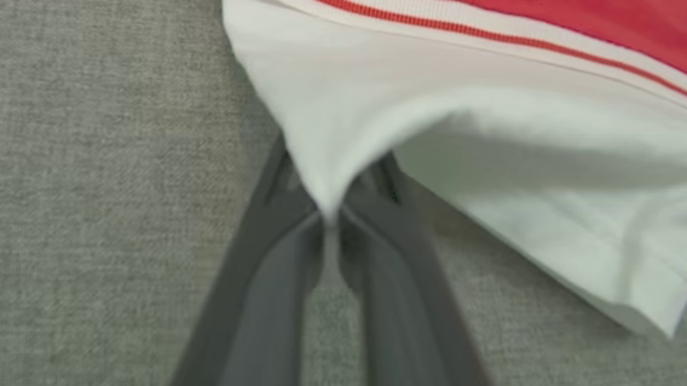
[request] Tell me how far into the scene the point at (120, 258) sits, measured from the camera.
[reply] 12.0cm
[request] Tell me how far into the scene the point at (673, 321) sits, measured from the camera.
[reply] 13.6cm
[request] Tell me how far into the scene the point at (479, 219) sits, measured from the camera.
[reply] 13.8cm
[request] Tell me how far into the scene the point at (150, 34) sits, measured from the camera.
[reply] 13.9cm
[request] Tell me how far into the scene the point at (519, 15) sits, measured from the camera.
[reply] 16.6cm
